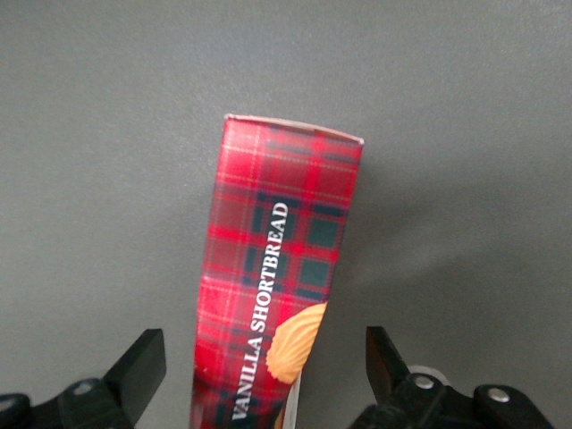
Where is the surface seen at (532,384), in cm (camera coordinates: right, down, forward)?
(14.5, 9.9, 20.6)

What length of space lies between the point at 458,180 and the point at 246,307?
14.8 cm

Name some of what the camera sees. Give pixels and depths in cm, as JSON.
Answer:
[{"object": "box", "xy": [277, 259], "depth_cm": 10.0}]

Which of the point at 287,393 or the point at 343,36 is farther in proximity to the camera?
the point at 343,36

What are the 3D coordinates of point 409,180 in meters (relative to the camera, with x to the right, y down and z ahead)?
(0.068, -0.022, 0.194)

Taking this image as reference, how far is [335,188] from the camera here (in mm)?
97

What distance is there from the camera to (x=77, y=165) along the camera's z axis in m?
0.21

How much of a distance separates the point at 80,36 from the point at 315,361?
237 millimetres

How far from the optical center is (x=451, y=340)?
20.6 centimetres

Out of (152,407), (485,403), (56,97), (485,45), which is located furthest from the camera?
(152,407)

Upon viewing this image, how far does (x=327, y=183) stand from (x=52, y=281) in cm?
21.1

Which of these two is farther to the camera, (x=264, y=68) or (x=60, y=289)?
(x=60, y=289)

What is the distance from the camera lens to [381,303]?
0.21m

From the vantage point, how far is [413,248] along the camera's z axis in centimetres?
20.0

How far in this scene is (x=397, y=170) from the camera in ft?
0.64

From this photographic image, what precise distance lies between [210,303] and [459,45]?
0.596 ft

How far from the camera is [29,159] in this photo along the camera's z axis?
0.21 meters

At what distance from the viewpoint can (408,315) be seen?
20.6 cm
